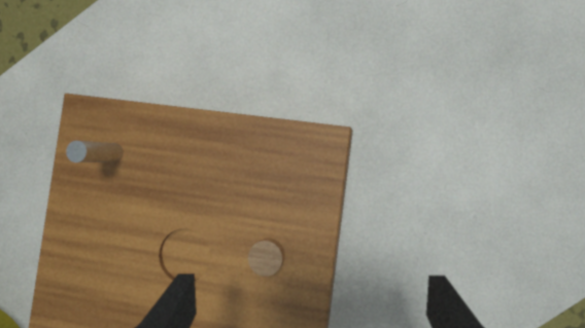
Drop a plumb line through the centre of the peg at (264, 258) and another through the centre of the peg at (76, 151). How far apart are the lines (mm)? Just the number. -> 92
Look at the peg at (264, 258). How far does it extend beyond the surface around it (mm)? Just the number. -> 7
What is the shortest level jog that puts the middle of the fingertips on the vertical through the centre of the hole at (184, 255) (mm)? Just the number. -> 69
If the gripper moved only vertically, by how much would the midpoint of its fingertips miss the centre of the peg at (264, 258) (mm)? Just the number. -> 28
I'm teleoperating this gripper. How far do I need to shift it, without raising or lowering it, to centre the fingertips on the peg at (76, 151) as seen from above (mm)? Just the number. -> 117
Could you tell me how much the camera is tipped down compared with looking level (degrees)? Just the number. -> 80
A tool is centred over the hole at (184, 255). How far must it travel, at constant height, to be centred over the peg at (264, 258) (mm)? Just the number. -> 41
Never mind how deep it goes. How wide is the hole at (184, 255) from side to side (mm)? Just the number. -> 26
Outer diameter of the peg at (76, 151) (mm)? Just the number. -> 9
